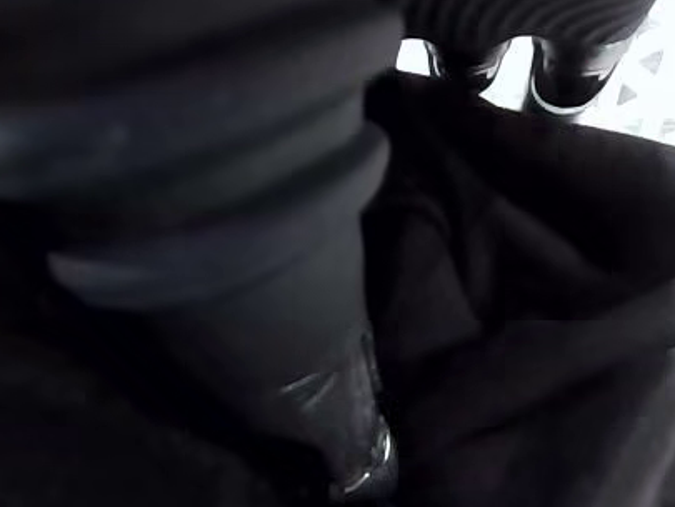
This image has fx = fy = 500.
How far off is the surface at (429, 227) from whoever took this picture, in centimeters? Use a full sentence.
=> The depth of the surface at (429, 227) is 10.4 centimetres.
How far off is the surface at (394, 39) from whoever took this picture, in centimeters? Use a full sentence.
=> The depth of the surface at (394, 39) is 6.2 centimetres.
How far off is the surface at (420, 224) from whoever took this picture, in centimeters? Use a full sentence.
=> The depth of the surface at (420, 224) is 10.4 centimetres.
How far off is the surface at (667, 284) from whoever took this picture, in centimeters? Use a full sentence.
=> The depth of the surface at (667, 284) is 9.0 centimetres.
